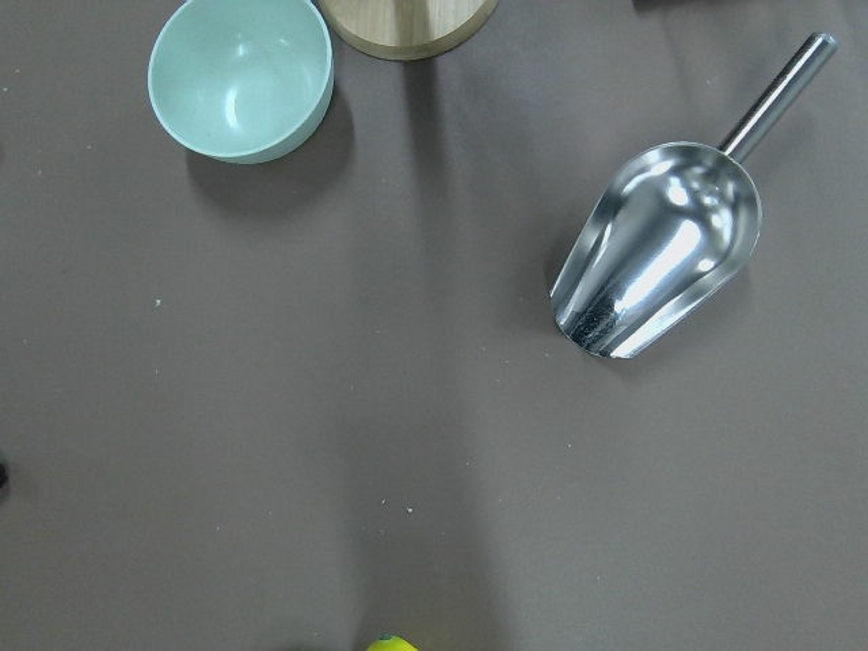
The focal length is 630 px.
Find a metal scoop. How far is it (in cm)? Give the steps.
Pixel: (670, 231)
Endpoints: (663, 145), (753, 247)
Span in the image = sqrt((753 - 663)**2 + (247 - 145)**2) = 136 px
True span ~ 8.6 cm
Depth = focal length * true span / span in the image = 630 * 8.6 / 136 = 39.8 cm
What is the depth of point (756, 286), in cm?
42.2
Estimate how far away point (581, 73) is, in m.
0.459
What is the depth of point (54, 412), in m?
0.481
